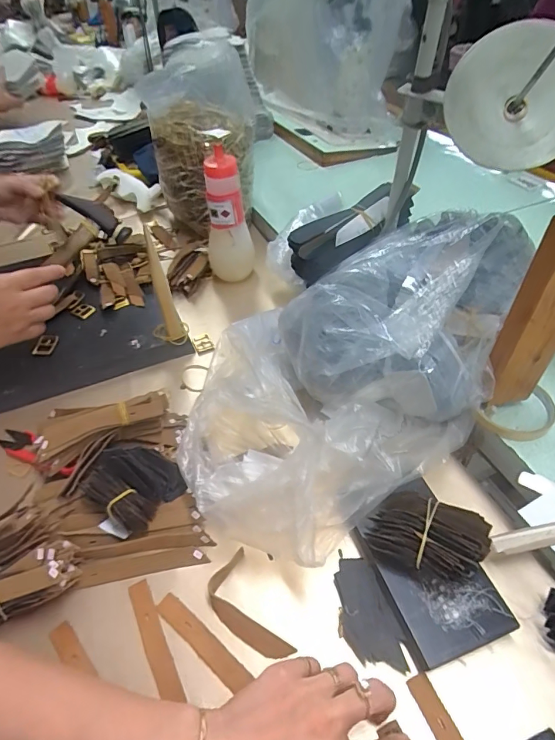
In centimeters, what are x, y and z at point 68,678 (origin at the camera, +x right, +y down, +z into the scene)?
(-13.1, 19.4, 27.2)

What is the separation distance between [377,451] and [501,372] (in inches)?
5.63

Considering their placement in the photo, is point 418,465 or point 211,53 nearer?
point 418,465

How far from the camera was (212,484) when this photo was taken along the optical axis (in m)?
0.386

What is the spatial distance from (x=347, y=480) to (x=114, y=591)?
0.727 feet

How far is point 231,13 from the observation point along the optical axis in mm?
1398

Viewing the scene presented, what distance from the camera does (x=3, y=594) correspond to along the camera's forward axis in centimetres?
33.9

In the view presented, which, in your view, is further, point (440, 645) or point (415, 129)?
point (415, 129)

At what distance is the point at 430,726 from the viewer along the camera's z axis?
0.298m

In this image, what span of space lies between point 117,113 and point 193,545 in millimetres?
1134

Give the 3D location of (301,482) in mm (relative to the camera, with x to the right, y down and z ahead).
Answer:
(19, 89, 341)

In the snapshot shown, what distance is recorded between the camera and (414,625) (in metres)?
0.326

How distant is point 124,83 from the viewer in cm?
112.9

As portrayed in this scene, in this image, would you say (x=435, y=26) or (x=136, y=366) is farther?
(x=136, y=366)

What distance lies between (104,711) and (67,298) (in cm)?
49.6

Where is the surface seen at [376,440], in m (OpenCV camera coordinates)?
(0.088, 0.063, 0.383)

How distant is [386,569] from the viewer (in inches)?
13.99

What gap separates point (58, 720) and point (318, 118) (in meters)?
1.039

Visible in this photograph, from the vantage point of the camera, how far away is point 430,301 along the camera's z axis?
0.423m

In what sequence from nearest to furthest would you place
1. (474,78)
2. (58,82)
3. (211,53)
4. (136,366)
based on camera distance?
(474,78) < (136,366) < (211,53) < (58,82)

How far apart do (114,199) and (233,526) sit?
0.721 m

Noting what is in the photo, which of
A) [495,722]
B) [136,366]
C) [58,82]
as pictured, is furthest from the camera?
[58,82]

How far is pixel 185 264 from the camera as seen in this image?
0.637 m
